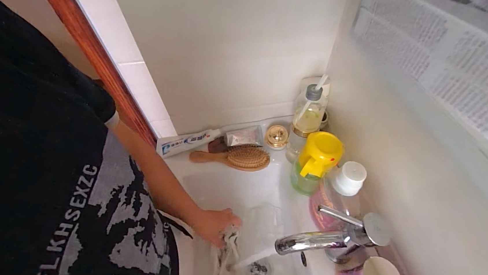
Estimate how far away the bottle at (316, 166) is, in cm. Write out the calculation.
Edges: (331, 133), (301, 193)
Actual span ~ 14.9 cm
Apparent span = sqrt((331 - 301)**2 + (193 - 133)**2) = 67 px
Focal length ~ 220 px
Depth = focal length * actual span / apparent span = 220 * 14.9 / 67 = 48.9 cm
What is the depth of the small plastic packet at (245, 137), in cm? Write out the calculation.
Edges: (223, 136), (263, 135)
Actual span ~ 11.2 cm
Apparent span = sqrt((263 - 223)**2 + (136 - 135)**2) = 40 px
Depth = focal length * actual span / apparent span = 220 * 11.2 / 40 = 61.6 cm
